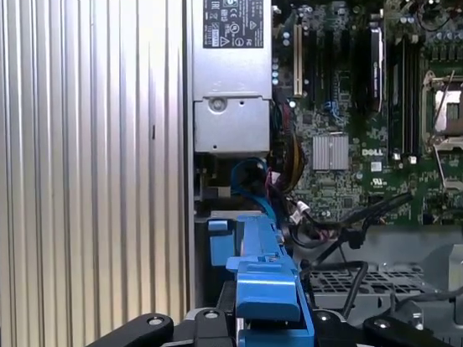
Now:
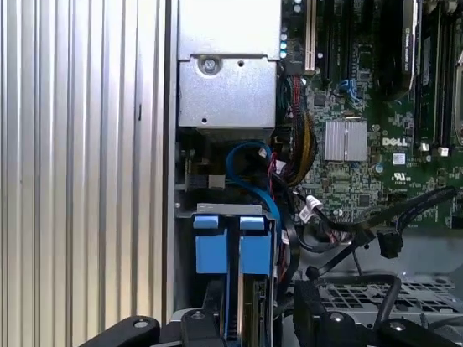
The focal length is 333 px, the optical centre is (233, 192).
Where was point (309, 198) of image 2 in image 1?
[299, 203]
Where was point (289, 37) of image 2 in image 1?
[280, 66]
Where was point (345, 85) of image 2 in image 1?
[328, 106]
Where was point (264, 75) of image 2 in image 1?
[260, 111]
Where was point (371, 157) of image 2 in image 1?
[353, 165]
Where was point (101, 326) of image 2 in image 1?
[125, 317]
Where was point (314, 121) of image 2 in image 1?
[303, 136]
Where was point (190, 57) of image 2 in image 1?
[203, 98]
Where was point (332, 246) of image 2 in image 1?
[322, 242]
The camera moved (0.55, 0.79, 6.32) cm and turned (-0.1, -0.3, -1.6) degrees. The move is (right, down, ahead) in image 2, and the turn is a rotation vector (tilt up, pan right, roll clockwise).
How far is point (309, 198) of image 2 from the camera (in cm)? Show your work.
In image 1: (299, 203)
Lens distortion: small
Corrected for the turn = (299, 203) rotated by (0.1, 0.3, 1.6) degrees = (300, 204)
Disparity in x = 300 − 309 = -9 px, too small to triangulate
Depth by eye ≈ 27.6 cm
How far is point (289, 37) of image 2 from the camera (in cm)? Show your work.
In image 1: (280, 66)
Lens distortion: small
Corrected for the turn = (280, 66) rotated by (0.1, 0.3, 1.6) degrees = (285, 67)
Disparity in y = 67 − 37 = 30 px
Pixels from centre = 67 − 192 = -125 px
Depth = (focal length × move down − pixels from centre × move ahead) / disparity = (333 × 0.79 − (-125) × 6.32) / 30 = (263.07 − (-790)) / 30 = 1053.07 / 30 = 35.1 cm
